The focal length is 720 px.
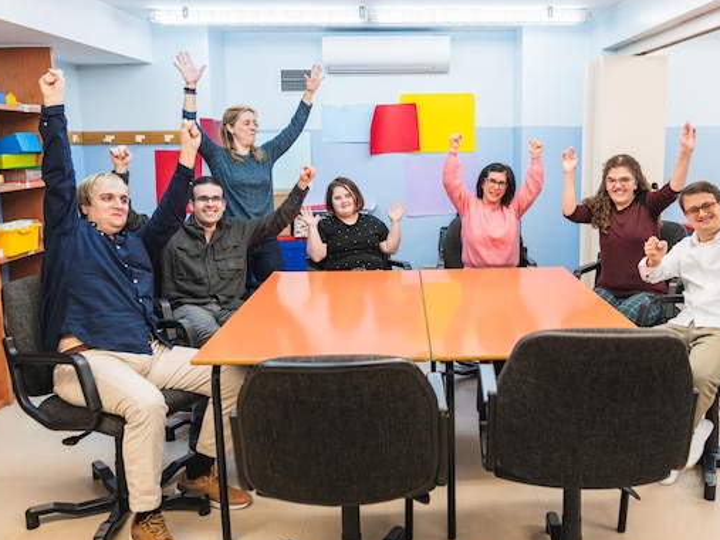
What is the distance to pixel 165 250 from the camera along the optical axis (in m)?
3.49

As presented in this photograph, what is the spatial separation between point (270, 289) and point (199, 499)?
39.1 inches

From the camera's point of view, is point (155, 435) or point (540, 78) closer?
point (155, 435)

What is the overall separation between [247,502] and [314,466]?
46.3 inches

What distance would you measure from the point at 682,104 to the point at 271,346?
16.0 ft

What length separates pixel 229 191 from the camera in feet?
13.4

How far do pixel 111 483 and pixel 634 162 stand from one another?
2.84 metres

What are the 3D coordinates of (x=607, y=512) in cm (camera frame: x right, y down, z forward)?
(93, 91, 270)

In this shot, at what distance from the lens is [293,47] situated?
5.90 metres

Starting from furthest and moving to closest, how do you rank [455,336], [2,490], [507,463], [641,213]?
[641,213] > [2,490] > [455,336] > [507,463]

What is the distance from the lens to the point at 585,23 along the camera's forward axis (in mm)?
5591

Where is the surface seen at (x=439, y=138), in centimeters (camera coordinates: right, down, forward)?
(66, -109, 594)

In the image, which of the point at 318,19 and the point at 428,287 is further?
the point at 318,19

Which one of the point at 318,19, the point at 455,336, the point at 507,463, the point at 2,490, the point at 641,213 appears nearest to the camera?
the point at 507,463

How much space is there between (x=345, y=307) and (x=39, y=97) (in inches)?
114

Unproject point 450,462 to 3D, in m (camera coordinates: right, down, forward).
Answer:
(0.30, 0.64, 2.40)

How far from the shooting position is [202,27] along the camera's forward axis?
5.49 metres

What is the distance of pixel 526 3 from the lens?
4965mm

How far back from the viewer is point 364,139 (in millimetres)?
5992

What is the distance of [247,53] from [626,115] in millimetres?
3037

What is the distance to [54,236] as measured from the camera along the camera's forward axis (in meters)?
2.74

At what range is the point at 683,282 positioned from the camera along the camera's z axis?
312cm

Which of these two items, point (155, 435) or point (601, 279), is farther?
point (601, 279)
